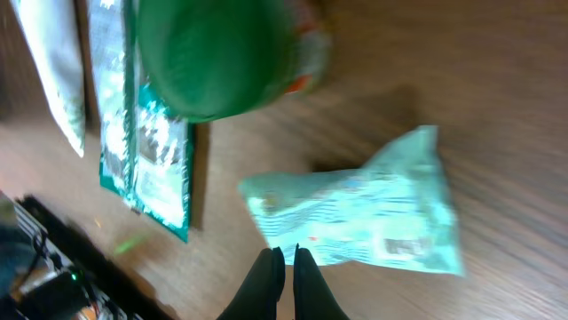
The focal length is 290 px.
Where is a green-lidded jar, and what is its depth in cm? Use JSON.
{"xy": [233, 52], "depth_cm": 11.3}
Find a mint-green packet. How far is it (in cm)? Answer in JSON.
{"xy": [369, 214], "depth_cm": 16.1}
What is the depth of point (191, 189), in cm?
27.7
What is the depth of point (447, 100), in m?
0.153
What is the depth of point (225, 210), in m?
0.262
